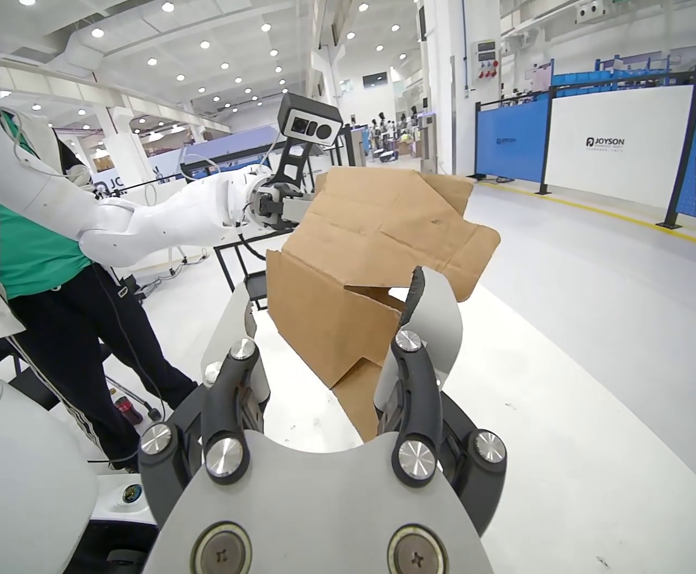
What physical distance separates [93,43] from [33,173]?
17.990 ft

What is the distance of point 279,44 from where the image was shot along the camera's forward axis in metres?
4.811

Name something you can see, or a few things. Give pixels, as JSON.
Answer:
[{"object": "carton", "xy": [376, 228]}]

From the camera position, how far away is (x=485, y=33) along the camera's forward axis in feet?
10.270

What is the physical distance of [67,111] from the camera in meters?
4.207

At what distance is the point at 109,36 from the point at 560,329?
627.0 cm

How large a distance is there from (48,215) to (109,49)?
566.9 centimetres

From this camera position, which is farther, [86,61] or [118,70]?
[118,70]

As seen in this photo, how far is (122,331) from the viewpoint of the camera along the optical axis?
2.852 feet

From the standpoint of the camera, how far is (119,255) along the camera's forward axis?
1.550 feet

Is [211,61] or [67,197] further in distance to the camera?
[211,61]

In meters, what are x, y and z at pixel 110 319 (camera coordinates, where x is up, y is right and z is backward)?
(-0.098, -0.672, -0.836)

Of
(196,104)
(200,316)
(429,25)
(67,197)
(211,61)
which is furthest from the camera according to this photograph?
(196,104)

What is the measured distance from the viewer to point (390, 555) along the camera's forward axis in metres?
0.046

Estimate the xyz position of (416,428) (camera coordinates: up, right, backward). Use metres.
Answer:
(-0.034, 0.023, -0.062)

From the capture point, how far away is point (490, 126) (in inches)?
138.12

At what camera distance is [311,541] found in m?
0.048

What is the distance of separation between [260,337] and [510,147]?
14.202ft
